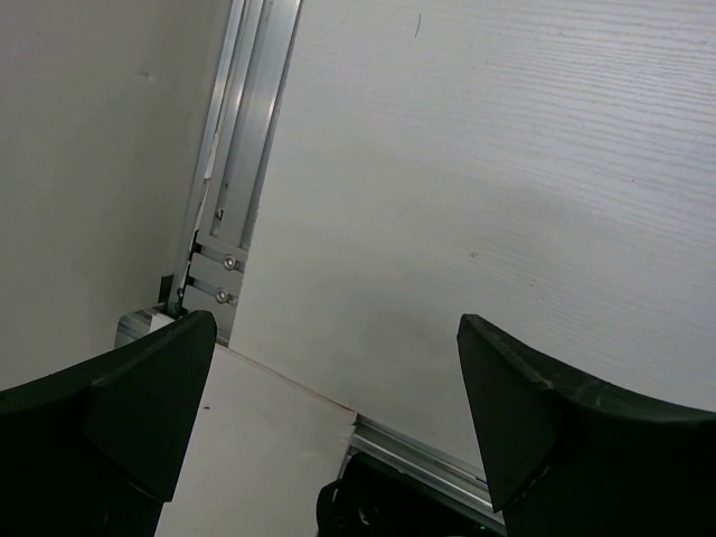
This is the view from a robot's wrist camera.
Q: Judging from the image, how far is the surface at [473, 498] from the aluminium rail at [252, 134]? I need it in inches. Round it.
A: 12 inches
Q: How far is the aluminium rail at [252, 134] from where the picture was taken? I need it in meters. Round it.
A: 0.33 meters
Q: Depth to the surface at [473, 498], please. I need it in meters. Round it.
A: 0.29 meters
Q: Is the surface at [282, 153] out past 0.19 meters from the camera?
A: yes
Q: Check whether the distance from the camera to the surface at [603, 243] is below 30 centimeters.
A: yes
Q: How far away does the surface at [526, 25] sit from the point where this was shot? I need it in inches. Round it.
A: 9 inches
